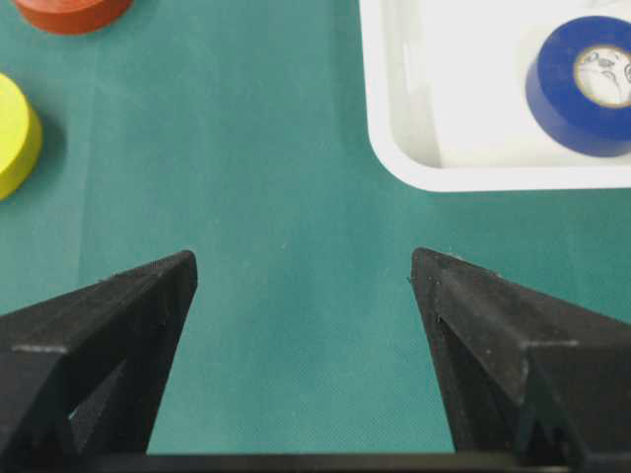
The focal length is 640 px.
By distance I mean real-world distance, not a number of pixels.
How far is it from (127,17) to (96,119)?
6.7 centimetres

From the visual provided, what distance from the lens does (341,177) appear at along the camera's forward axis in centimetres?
32.8

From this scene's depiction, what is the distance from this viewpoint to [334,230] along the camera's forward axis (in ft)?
1.043

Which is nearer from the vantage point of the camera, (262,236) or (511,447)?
(511,447)

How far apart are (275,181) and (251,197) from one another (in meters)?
0.015

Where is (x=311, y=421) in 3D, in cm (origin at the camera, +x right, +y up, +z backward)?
(0.0, -7.8, -28.7)

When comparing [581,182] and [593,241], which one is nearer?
[581,182]

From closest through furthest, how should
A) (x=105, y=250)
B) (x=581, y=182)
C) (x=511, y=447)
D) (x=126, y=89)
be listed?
(x=511, y=447) < (x=581, y=182) < (x=105, y=250) < (x=126, y=89)

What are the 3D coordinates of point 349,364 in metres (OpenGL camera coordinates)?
(0.018, -0.054, -0.296)

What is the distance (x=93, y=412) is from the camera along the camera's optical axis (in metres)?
0.121

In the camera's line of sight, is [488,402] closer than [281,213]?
Yes

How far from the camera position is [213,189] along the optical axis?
0.324 meters

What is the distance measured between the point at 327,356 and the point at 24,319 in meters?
0.206

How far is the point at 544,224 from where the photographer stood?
0.321 m

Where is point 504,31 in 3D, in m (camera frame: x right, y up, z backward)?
(0.108, 0.120, -0.357)

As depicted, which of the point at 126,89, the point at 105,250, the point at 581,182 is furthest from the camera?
the point at 126,89

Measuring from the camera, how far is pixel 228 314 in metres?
0.303

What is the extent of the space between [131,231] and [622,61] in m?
0.266

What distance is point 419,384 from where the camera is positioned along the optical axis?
29.3 cm

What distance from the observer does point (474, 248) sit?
316mm

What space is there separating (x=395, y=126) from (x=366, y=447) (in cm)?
15.0

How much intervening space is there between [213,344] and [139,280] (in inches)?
6.97

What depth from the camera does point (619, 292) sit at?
0.310 meters
